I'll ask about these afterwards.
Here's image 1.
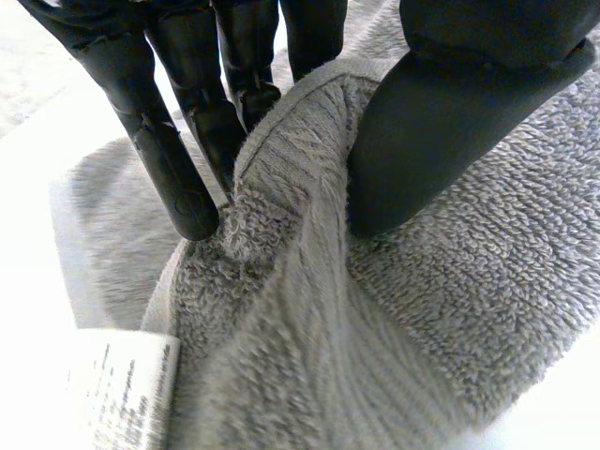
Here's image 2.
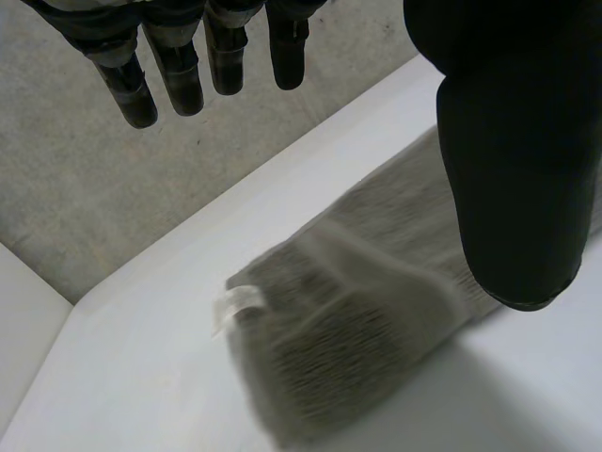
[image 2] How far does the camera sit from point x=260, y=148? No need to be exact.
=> 696 millimeters
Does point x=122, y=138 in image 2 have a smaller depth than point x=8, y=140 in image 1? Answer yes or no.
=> no
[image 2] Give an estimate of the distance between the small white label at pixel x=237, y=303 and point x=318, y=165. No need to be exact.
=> 258 millimeters
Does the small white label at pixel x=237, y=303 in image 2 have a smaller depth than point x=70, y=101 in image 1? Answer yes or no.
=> yes
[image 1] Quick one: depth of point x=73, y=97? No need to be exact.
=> 480 millimeters
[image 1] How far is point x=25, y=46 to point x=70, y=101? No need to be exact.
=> 93 millimeters
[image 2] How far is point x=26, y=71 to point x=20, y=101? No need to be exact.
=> 46 millimeters
